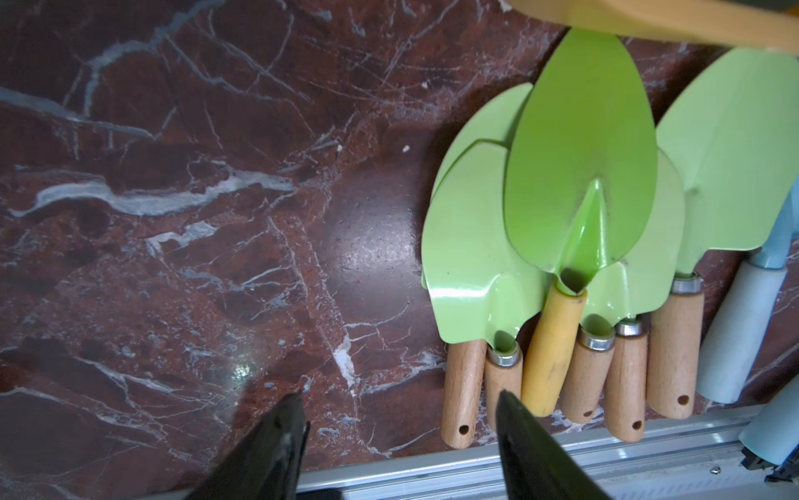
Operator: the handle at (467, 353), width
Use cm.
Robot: Somewhere near 2cm.
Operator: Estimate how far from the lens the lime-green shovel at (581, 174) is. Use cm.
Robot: 12cm from the camera.
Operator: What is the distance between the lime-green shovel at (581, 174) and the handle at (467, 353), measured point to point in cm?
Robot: Estimated: 10cm.
